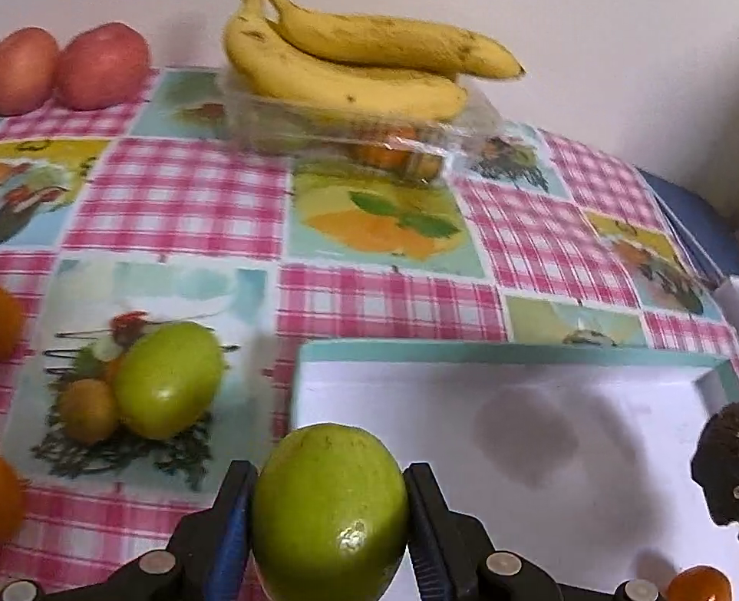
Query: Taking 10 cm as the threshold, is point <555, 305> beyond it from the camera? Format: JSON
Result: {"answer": true}
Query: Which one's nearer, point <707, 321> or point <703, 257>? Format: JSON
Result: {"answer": "point <707, 321>"}
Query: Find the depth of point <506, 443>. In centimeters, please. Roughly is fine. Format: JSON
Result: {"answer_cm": 21}
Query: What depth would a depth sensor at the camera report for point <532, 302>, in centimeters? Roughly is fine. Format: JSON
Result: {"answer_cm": 26}
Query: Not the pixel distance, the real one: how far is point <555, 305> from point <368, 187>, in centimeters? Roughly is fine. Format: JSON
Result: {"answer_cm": 14}
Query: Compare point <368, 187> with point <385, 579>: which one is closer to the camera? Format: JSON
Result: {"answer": "point <385, 579>"}
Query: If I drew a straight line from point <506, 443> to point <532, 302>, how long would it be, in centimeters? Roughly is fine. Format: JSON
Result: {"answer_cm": 9}
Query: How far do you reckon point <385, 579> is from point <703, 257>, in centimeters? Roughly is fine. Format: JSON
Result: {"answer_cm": 46}
